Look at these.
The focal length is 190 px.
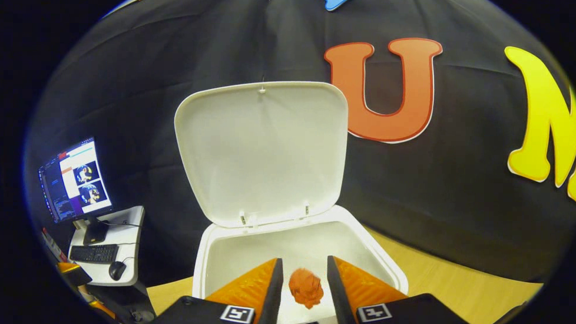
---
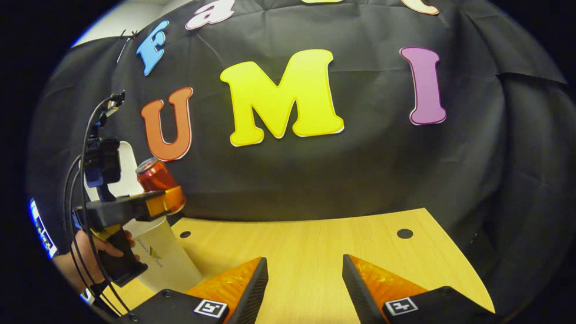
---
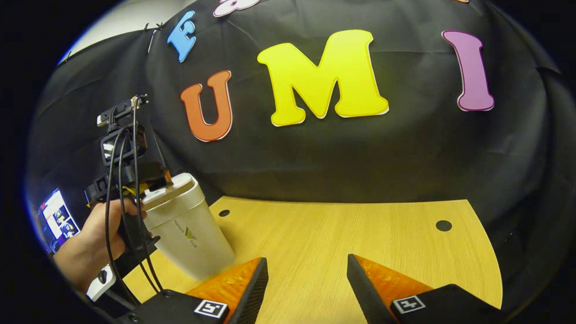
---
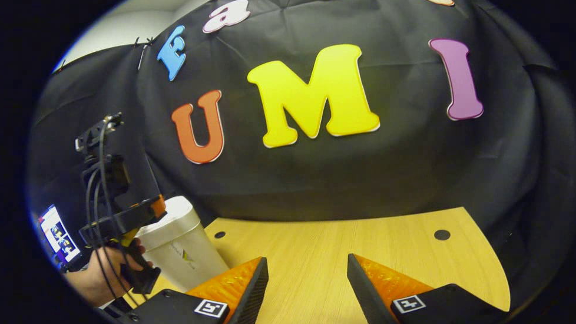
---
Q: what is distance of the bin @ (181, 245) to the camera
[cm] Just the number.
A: 34.4
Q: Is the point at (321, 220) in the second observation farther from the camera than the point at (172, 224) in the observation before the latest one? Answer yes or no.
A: Yes
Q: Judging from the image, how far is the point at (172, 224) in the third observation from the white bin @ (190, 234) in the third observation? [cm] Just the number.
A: 5.5
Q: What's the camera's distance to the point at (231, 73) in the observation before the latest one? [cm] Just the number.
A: 60.3
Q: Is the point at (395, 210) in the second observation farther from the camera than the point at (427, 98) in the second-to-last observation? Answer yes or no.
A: Yes
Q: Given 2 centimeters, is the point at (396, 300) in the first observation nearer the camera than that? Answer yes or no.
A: No
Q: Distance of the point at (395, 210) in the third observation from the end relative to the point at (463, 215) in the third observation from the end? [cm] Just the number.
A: 36.0
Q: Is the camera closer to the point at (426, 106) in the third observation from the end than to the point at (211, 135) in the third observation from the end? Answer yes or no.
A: Yes
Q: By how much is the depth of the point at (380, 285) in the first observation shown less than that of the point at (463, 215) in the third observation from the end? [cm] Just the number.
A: 43.5
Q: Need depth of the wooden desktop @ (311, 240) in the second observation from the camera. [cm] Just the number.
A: 55.6
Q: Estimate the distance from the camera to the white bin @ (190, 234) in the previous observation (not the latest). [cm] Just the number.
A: 38.6
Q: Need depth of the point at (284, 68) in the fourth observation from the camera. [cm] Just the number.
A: 51.4
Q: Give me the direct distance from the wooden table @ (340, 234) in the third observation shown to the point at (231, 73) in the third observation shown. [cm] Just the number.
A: 71.7
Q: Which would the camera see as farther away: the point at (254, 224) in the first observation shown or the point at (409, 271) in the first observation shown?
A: point at (409, 271) in the first observation shown
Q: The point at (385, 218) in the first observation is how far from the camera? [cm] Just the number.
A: 43.7
